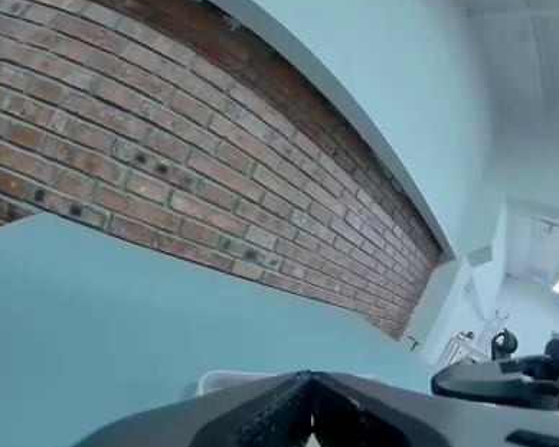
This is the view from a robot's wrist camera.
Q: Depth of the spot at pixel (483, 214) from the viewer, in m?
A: 1.386
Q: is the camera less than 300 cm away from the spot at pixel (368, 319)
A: Yes.
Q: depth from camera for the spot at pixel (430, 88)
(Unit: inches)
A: 34.5
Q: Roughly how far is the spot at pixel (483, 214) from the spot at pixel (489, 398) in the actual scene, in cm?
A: 202.7
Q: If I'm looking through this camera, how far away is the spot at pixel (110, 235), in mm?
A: 532
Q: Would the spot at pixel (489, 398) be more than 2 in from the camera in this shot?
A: Yes.
